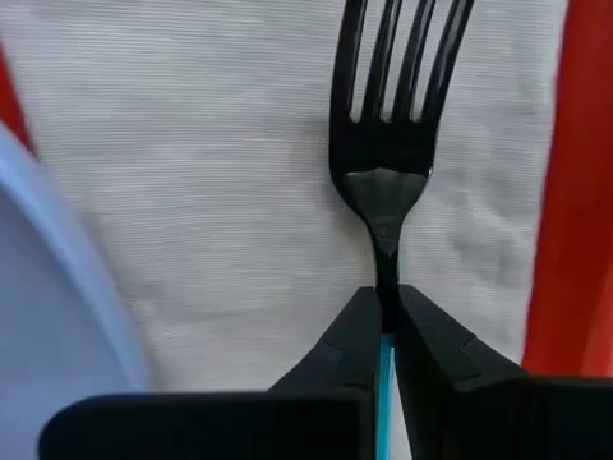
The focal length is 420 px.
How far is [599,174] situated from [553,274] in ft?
0.093

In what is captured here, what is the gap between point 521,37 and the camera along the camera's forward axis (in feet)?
0.297

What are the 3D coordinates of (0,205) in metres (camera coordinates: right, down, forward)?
(-0.073, -0.006, 0.105)

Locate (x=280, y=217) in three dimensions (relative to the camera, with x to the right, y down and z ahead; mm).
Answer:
(-6, -3, 106)

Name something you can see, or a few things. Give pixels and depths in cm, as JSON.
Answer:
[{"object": "fork", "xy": [396, 116], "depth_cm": 9.2}, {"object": "pale napkin", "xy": [208, 192], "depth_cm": 10.7}]

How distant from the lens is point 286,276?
0.108 meters

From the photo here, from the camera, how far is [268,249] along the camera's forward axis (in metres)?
0.107

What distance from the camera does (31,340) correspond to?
11.5 cm

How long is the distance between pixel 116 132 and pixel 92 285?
0.038m

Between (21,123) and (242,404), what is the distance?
0.098 meters

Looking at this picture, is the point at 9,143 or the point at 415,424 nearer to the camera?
the point at 415,424

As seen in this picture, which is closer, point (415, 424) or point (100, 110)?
point (415, 424)

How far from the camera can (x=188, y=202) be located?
0.107 metres

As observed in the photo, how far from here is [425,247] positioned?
108mm

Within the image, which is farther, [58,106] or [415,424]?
[58,106]

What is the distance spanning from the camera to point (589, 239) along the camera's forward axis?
99mm

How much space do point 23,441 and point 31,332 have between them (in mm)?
36

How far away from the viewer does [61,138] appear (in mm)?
104
